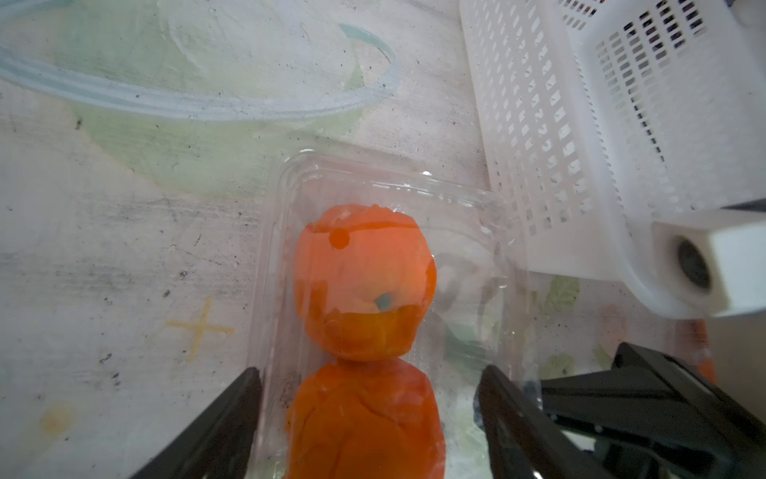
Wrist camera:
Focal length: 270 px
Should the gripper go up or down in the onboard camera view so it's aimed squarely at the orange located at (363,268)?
Per the wrist feed, pointing the jaws at the orange located at (363,268) needs a move up.
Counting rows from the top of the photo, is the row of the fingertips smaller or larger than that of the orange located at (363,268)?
The row number is larger for the fingertips.
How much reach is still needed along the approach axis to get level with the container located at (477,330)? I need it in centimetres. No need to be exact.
Only counting the approach direction, the container located at (477,330) is forward of the fingertip plane by 8 cm.
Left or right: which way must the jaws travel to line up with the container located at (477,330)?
The container located at (477,330) lies to the gripper's right.
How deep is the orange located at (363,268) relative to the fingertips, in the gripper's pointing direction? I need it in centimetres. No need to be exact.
Projected onto the approach axis, the distance from the fingertips to the orange located at (363,268) comes to 4 cm.
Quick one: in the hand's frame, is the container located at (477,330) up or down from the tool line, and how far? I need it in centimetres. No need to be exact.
The gripper's vertical error to the container located at (477,330), expressed in its own frame, is 6 cm down.
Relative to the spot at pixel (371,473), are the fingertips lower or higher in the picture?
In the picture, the fingertips appear higher than the spot at pixel (371,473).
